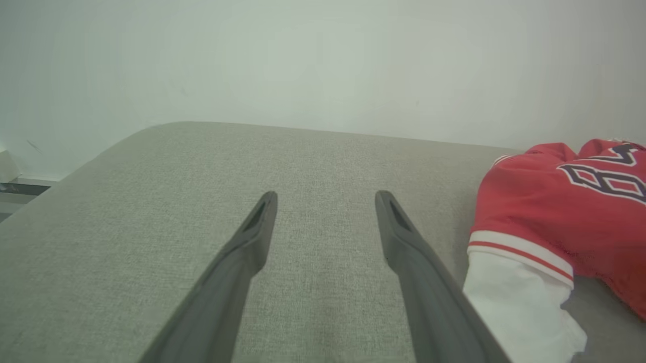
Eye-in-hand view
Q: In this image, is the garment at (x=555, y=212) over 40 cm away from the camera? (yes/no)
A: no
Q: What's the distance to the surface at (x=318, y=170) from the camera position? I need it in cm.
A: Estimated at 31.7 cm.
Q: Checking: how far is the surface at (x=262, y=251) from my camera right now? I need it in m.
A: Roughly 0.087 m from the viewpoint.
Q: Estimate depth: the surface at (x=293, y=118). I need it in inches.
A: That's 24.3 in.
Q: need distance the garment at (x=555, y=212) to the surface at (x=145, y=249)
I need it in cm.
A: I'd say 33.2 cm.
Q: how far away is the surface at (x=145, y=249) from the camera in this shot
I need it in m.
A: It's about 0.205 m away.
